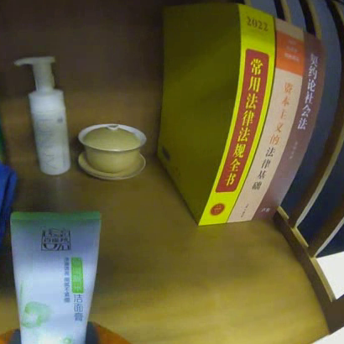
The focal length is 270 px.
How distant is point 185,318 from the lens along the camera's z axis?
0.228m

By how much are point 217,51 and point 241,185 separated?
17.3 centimetres

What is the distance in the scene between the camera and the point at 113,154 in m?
0.363

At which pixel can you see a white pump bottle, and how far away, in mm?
(48, 120), 340 mm

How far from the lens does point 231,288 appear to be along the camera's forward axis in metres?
0.271

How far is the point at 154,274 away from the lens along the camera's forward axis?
266mm

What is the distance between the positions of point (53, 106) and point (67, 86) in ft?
0.177

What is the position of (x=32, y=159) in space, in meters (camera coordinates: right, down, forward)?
(-0.222, -0.028, 0.406)

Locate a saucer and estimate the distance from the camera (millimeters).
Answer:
(113, 176), 386 millimeters

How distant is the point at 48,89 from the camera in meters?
0.325

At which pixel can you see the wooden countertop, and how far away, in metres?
[179, 281], 0.266 metres

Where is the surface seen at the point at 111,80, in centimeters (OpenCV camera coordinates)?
(-7.7, -15.7, 38.7)

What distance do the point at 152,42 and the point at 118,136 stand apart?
0.179 meters

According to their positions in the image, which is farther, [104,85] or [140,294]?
[104,85]

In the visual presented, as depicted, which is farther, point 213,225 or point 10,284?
point 213,225

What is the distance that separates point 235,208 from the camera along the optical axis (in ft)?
1.146

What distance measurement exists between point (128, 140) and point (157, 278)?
21.0cm

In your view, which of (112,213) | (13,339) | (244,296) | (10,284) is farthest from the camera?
(112,213)

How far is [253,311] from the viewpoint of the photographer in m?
0.251

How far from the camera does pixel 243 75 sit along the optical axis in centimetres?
24.7
